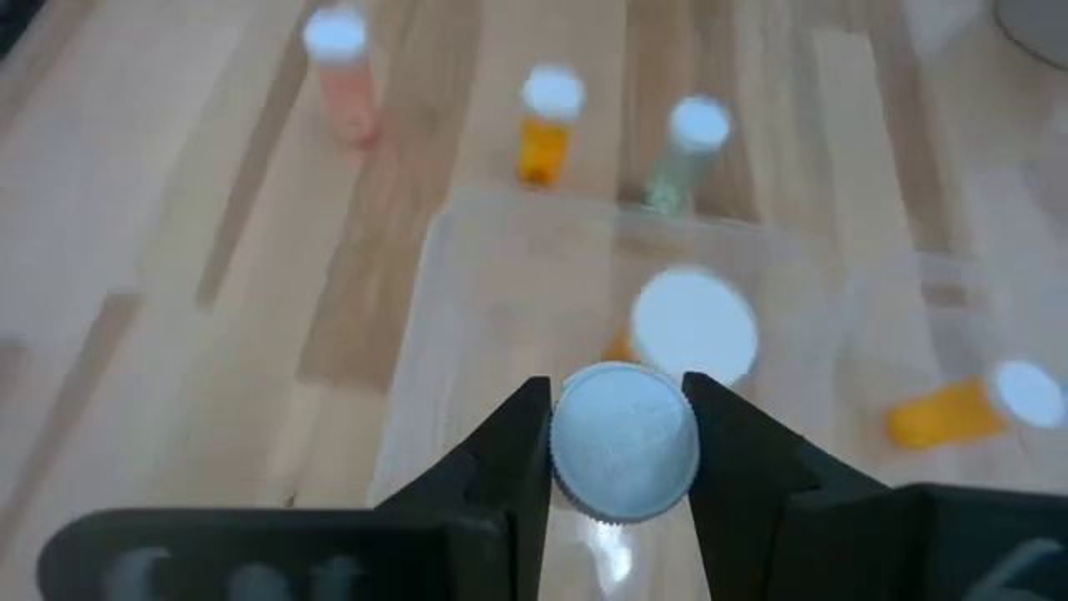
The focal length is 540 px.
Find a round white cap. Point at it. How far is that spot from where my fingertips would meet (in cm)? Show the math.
Where the fingertips would meet: at (589, 395), depth ≈ 10.9 cm
Round white cap: at (624, 444), depth ≈ 8.9 cm
Ahead = object depth - fingertip depth = 8.9 - 10.9 = -2.0 cm
Right of the fingertips ≈ 0.4 cm
Down from the fingertips ≈ 0.5 cm
Straight-line distance = √(ahead² + right² + down²) = √((-2.0)² + 0.4² + 0.5²) = 2.1 cm
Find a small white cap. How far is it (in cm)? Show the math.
Position in the image: (554, 90)
Edge pixels: (523, 91), (583, 91)
Apparent span = 583 - 523 = 60 px
Physical span ≈ 2.7 cm
Depth = focal length · physical span / apparent span = 540 · 2.7 / 60 = 24.3 cm
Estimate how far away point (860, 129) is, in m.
0.34
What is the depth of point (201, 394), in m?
0.22
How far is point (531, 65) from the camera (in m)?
0.32
